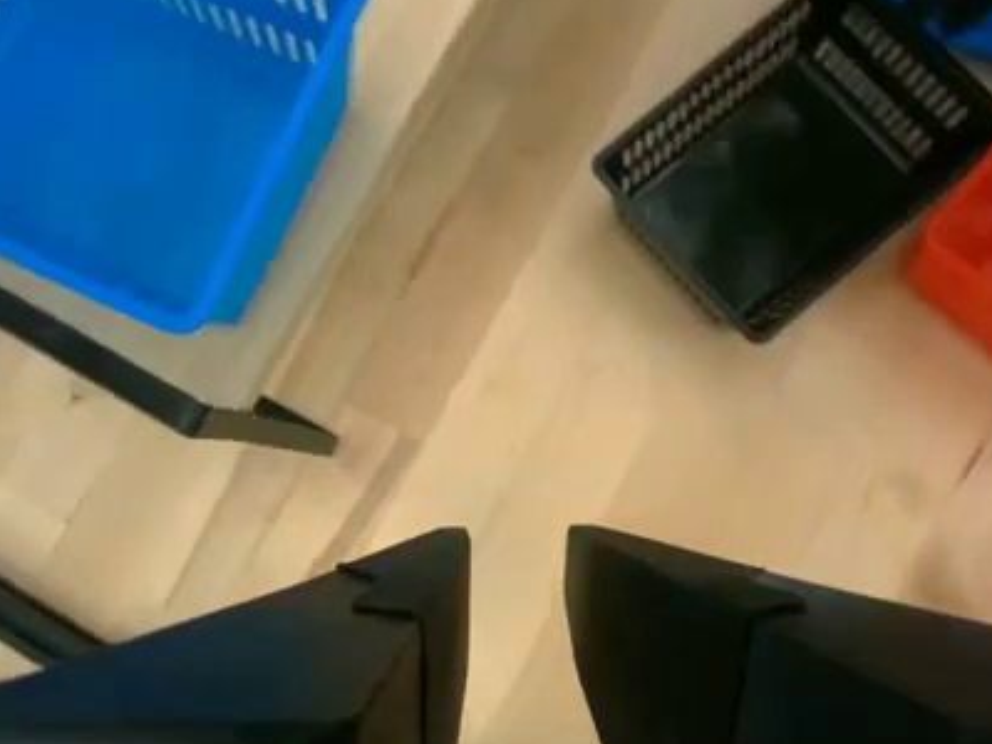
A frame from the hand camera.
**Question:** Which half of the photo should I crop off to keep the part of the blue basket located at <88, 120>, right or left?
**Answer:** Right

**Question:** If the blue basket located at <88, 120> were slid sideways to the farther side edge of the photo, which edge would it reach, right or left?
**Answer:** Right

